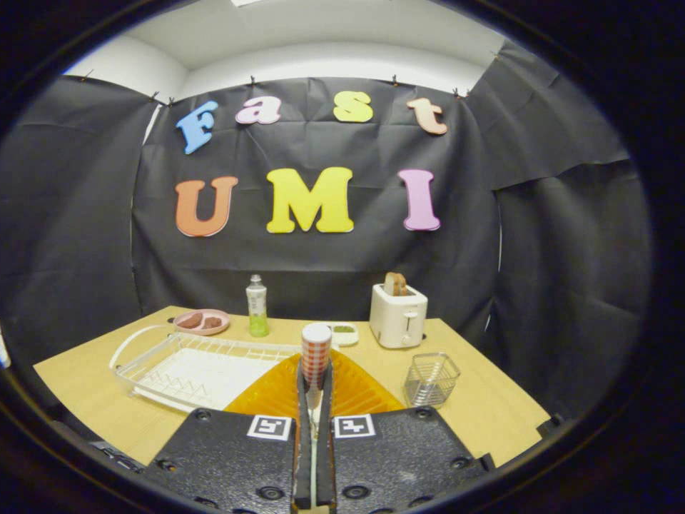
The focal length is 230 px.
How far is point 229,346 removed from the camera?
52.2 centimetres

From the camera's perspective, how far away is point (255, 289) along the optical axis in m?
0.624

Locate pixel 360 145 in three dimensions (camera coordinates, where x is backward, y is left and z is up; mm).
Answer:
(-917, -96, 573)

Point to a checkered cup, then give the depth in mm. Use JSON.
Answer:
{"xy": [316, 357], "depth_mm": 97}

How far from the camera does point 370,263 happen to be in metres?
0.924

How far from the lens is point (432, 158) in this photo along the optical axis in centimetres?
93.2

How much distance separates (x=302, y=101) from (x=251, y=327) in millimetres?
1168

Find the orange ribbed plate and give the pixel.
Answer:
(273, 392)

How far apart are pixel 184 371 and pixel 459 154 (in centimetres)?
141.2

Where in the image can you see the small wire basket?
(430, 380)

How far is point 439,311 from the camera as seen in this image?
972 millimetres

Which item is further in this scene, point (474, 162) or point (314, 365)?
point (474, 162)

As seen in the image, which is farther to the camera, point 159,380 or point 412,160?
point 412,160

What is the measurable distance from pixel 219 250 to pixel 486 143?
1411 millimetres

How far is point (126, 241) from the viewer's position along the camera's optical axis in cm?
69.9

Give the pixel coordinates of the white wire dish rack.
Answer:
(188, 371)

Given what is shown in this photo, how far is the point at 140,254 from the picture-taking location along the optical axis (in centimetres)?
75.6

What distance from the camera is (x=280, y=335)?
0.663 metres

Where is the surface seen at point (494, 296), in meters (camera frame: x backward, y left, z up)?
(-0.939, -0.760, -0.212)

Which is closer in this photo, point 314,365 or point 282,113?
point 314,365

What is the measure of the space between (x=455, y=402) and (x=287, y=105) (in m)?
1.377
